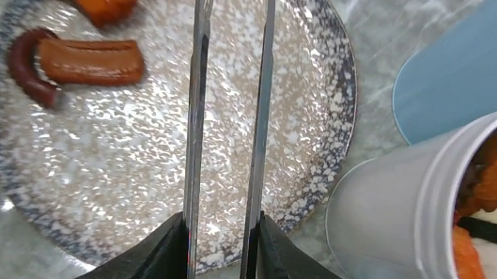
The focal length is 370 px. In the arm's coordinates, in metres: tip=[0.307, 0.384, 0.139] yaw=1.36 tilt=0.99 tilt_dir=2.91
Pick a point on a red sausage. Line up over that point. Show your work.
Red sausage: at (39, 89)
Going straight down, the gripper lands at: (222, 220)
Offset right in the picture ≈ -0.130 m
Offset up in the picture ≈ 0.092 m
Picture right, in the arm's axes = (cos(yaw), sin(yaw)) = (cos(1.36), sin(1.36)) = (0.209, 0.978)
Picture up, in the arm's axes = (-sin(yaw), cos(yaw)) = (-0.978, 0.209)
Move = offset right × picture right + offset up × picture up = -0.130 × (0.209, 0.978) + 0.092 × (-0.978, 0.209) = (-0.117, -0.108) m
Goal = tip + move = (0.307, 0.384) + (-0.117, -0.108) = (0.190, 0.276) m
Distance to move = √((-0.117)² + (-0.108)²) = 0.159 m
Already lined up (within 0.02 m)? 0.159 ≥ 0.02, so no
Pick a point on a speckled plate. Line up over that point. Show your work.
Speckled plate: at (91, 169)
Going straight down, the gripper lands at: (222, 220)
Offset right in the picture ≈ -0.097 m
Offset up in the picture ≈ 0.038 m
Picture right, in the arm's axes = (cos(yaw), sin(yaw)) = (cos(1.36), sin(1.36)) = (0.209, 0.978)
Picture up, in the arm's axes = (-sin(yaw), cos(yaw)) = (-0.978, 0.209)
Move = offset right × picture right + offset up × picture up = -0.097 × (0.209, 0.978) + 0.038 × (-0.978, 0.209) = (-0.057, -0.087) m
Goal = tip + move = (0.307, 0.384) + (-0.057, -0.087) = (0.250, 0.297) m
Distance to move = √((-0.057)² + (-0.087)²) = 0.104 m
Already lined up (within 0.02 m)? 0.104 ≥ 0.02, so no
